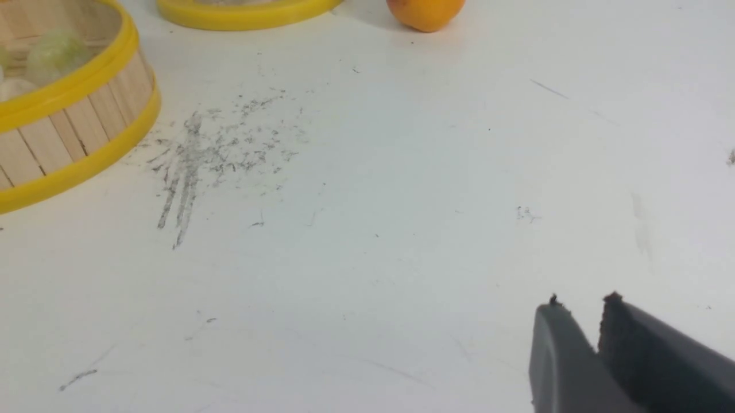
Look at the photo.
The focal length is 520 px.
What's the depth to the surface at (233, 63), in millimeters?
approx. 434mm
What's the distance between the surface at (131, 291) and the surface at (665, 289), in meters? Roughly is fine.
approx. 0.26m
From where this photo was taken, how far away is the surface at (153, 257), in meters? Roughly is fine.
approx. 0.28m
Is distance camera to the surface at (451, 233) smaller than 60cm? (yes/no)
yes
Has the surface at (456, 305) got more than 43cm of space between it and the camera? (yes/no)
no
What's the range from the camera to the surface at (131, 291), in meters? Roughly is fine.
approx. 0.26m
